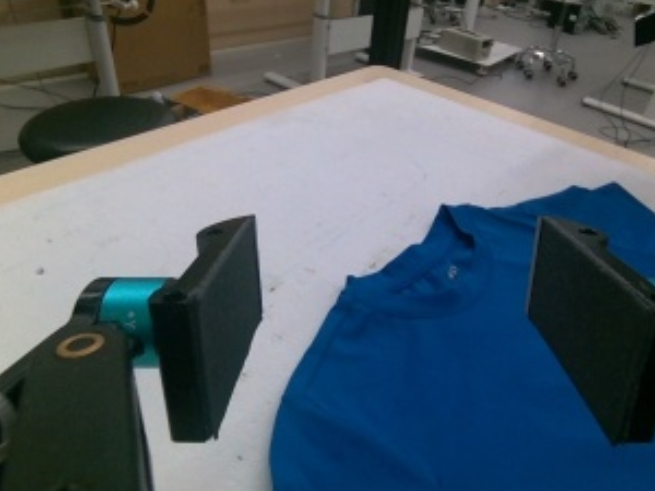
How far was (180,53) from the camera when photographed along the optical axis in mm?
2235

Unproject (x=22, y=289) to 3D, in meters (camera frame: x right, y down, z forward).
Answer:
(-0.188, 0.027, 0.302)

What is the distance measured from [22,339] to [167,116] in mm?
865

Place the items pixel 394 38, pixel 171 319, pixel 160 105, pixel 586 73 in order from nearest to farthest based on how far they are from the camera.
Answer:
pixel 171 319 → pixel 160 105 → pixel 394 38 → pixel 586 73

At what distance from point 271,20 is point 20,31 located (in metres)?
1.600

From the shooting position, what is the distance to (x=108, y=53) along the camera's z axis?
1689mm

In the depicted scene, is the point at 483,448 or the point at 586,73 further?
the point at 586,73

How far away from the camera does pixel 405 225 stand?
0.388 meters

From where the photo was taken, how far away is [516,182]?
0.463 metres

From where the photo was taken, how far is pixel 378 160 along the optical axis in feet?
1.559

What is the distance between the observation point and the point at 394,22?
4.585 ft

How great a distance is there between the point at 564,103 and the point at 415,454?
2.755m

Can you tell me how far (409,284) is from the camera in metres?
0.326

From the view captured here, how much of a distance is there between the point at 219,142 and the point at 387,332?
0.930 ft

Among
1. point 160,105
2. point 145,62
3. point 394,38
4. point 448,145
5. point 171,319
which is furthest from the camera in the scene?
point 145,62

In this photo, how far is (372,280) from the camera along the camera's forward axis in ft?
1.070

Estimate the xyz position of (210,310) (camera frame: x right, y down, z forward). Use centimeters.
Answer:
(-1.8, 1.0, 7.6)

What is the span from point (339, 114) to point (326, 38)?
5.643ft

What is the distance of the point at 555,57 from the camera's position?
2.936m

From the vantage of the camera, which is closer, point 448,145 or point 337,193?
point 337,193

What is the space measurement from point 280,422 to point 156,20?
7.347 feet

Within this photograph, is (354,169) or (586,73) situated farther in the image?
(586,73)

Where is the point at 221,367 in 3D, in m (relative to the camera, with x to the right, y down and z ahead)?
(-0.018, 0.021, 0.081)
